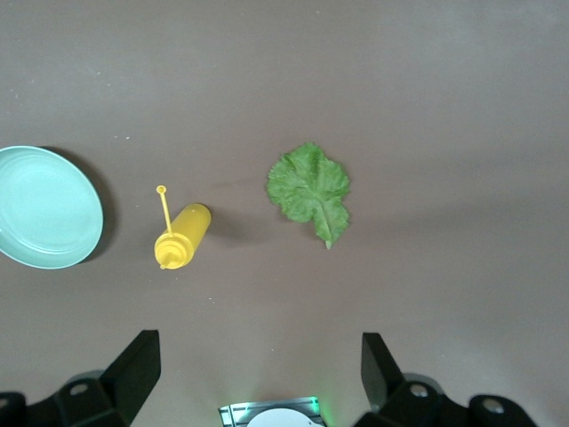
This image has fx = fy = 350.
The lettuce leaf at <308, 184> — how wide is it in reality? About 14.1 cm
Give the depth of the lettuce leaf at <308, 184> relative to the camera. About 52.7 cm
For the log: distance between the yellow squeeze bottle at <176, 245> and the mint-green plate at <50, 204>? About 28.3 cm
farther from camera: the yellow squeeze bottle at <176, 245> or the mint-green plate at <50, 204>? The mint-green plate
